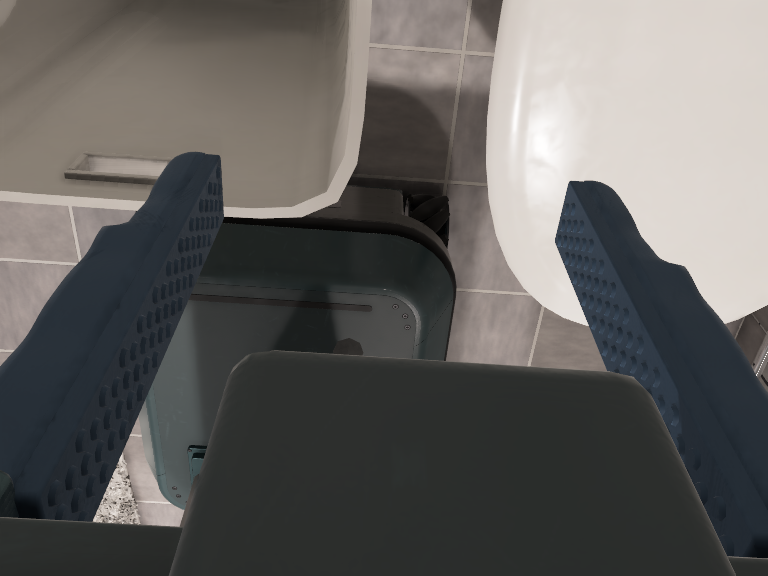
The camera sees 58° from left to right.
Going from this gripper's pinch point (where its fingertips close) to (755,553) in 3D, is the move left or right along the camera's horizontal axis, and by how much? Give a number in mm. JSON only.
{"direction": "right", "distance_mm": 41}

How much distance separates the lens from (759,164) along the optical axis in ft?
1.957

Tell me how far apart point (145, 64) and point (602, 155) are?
45.3cm

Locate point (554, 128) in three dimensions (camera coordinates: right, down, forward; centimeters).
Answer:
(14.2, -13.3, 58.2)

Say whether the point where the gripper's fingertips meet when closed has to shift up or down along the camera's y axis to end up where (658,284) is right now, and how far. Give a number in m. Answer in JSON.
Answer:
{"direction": "down", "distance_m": 0.021}

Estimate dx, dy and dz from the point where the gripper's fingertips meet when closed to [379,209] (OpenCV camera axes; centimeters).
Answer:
(-0.9, -9.1, 82.7)

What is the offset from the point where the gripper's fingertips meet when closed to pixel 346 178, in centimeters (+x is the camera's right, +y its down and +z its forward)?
(-2.8, -5.5, 31.6)

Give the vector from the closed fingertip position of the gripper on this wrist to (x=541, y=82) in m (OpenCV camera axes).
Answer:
(0.125, -0.144, 0.395)

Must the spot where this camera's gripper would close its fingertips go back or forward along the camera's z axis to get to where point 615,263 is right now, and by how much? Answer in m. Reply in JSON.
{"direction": "back", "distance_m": 0.036}

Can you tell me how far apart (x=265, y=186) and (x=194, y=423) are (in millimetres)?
626

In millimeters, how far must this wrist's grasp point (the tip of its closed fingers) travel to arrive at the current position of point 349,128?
308

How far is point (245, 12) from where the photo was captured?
34.05 inches

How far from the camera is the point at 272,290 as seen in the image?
0.914m

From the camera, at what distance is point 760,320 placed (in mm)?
1201

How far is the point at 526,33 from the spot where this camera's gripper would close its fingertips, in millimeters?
431

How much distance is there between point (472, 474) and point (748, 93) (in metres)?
0.619

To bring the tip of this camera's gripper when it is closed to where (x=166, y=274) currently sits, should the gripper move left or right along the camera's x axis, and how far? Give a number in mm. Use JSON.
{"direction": "left", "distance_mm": 40}

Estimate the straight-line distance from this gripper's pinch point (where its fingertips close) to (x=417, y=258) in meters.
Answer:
0.776

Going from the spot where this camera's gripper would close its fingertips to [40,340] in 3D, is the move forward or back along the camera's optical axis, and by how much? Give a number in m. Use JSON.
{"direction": "back", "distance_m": 0.068}

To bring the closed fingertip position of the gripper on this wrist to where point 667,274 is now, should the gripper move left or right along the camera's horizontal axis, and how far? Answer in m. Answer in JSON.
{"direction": "right", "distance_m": 0.050}
